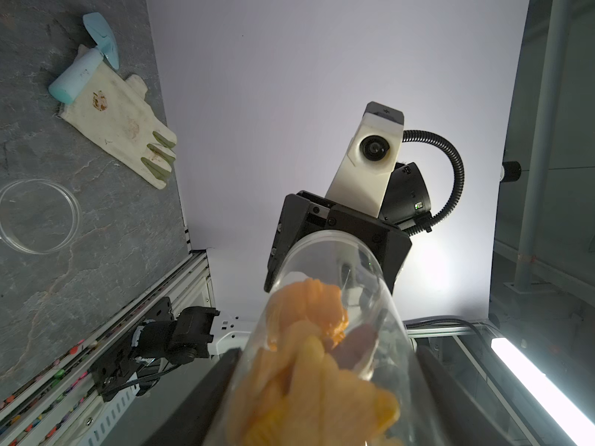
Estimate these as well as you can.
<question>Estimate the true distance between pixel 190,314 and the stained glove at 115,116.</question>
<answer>35.4 centimeters</answer>
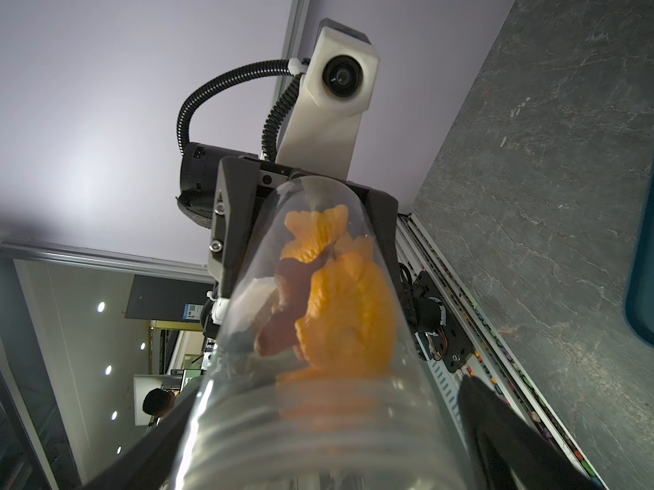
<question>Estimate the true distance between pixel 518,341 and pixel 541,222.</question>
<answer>16.7 centimeters</answer>
